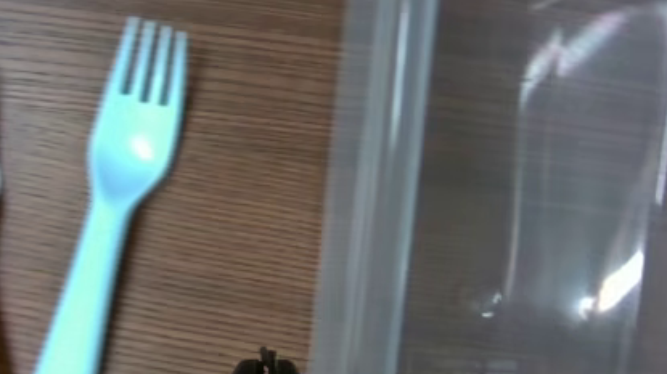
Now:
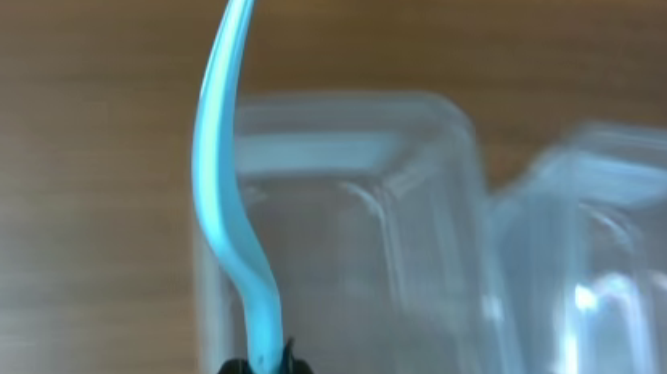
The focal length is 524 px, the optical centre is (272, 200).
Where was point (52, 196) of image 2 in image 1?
out of view
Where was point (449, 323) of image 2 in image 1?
out of view
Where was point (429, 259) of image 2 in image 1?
out of view
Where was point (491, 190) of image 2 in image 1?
out of view
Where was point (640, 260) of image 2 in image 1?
out of view
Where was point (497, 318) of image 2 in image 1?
out of view
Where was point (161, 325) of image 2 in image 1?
[347, 75]
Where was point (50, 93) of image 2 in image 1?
out of view
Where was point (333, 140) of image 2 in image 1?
out of view
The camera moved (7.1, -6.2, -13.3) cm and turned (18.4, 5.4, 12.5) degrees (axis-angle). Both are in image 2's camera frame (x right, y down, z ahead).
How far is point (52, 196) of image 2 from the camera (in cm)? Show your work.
In image 1: out of view, so can't triangulate
Estimated depth ~ 32.6 cm
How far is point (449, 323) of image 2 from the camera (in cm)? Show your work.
In image 1: out of view, so can't triangulate
Estimated depth ~ 33.0 cm
